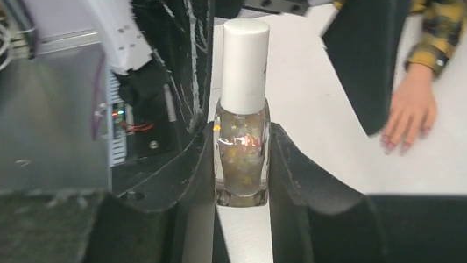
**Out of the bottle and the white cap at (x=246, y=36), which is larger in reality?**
bottle

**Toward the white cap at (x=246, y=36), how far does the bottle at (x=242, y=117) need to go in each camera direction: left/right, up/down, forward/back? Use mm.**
1 right, 27 up and 8 back

